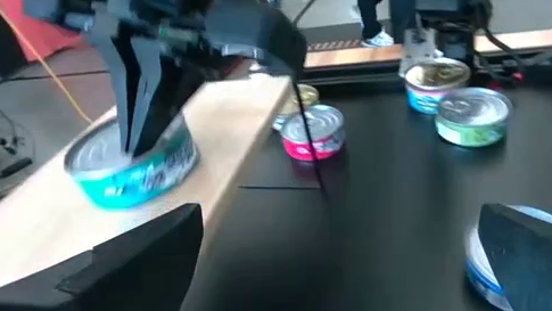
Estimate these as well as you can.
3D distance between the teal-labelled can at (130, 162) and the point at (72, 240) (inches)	2.6
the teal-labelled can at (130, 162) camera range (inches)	9.7
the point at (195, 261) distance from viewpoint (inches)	4.0
